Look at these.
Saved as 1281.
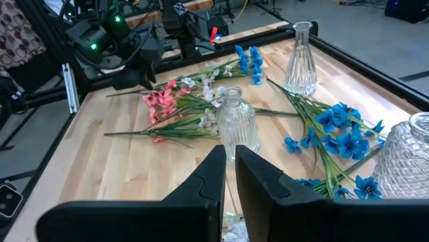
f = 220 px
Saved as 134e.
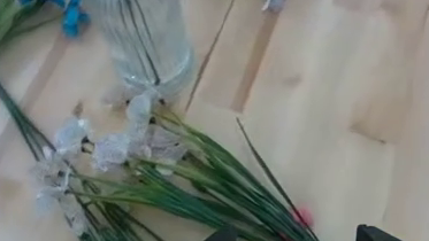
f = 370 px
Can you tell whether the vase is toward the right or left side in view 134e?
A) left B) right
A)

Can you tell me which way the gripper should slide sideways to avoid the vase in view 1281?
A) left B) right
A)

